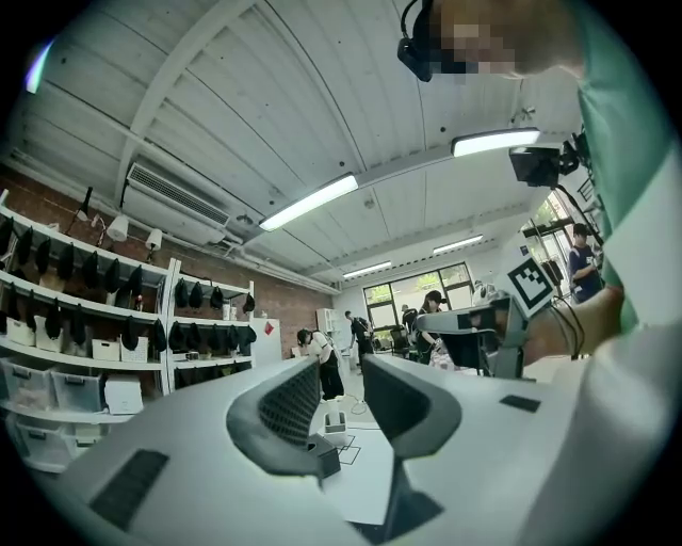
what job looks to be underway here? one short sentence Someone seems to be using a gripper to handle small items on a white surface.
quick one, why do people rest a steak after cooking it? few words To keep the juices in
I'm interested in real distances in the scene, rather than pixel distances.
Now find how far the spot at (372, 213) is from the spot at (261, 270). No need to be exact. 8 ft.
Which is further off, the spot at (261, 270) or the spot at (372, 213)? The spot at (261, 270).
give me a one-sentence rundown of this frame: A fisheye view past two dark gripper jaws shows a workshop-like room with stocked white shelves on the left, several people in the background, and someone in a green top close by on the right.
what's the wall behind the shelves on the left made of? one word Brick
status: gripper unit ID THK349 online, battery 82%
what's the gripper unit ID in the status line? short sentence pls The gripper unit ID is THK349.
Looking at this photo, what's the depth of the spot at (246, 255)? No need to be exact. 8 ft.
